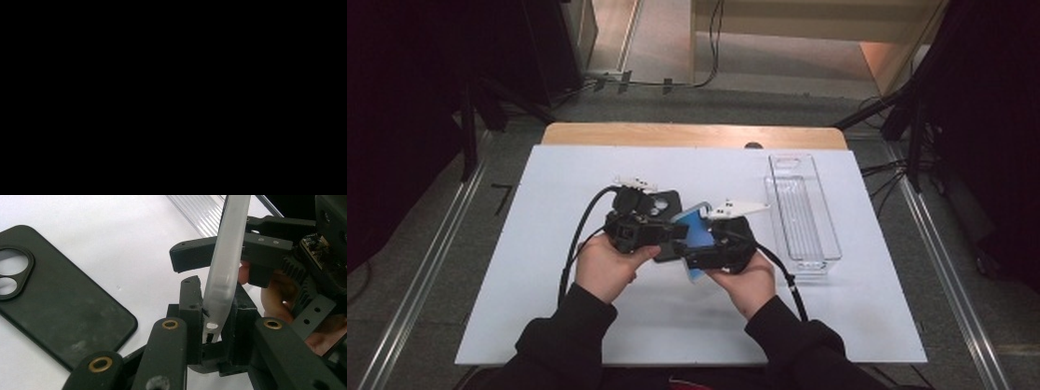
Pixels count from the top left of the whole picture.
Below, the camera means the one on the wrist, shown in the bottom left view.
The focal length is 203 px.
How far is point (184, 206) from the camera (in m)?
0.344
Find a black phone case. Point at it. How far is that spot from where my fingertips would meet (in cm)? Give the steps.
Where the fingertips would meet: pixel (205, 294), depth: about 11.2 cm
Black phone case: pixel (60, 305), depth: about 19.3 cm
Ahead = object depth - fingertip depth = 19.3 - 11.2 = 8.1 cm
Right of the fingertips: about -13.2 cm
Down from the fingertips: about 1.2 cm
Total distance = sqrt(ahead^2 + right^2 + down^2) = sqrt(8.1^2 + (-13.2)^2 + 1.2^2) = 15.5 cm
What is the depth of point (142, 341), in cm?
22.3
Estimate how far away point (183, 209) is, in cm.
33.9
